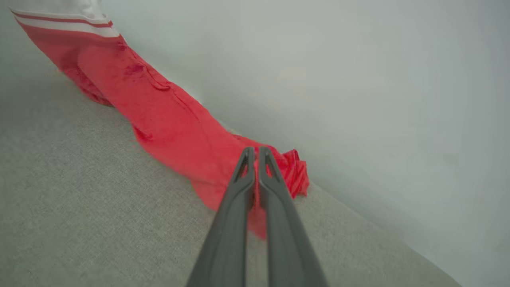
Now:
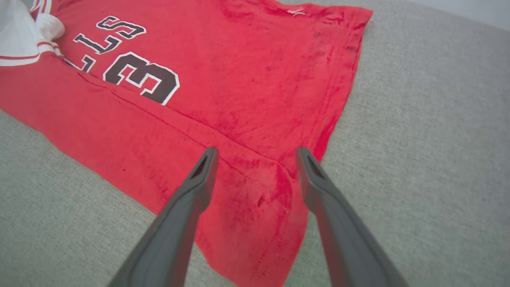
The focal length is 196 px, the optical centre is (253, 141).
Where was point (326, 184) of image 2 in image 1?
on the gripper
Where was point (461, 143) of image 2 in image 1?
out of view
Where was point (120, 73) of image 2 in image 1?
out of view
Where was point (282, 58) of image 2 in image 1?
out of view
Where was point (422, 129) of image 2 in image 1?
out of view
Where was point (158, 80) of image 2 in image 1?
out of view
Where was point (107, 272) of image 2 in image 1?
out of view
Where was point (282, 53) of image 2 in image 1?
out of view
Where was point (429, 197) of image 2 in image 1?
out of view
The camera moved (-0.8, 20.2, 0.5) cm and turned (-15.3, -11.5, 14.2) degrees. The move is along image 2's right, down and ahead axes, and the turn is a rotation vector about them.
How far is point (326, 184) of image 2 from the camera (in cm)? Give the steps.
Match in image 1: it moves with the camera, so can't triangulate
Depth: about 8.2 cm
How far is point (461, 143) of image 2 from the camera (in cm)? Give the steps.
Match in image 1: out of view, so can't triangulate
Depth: about 15.6 cm
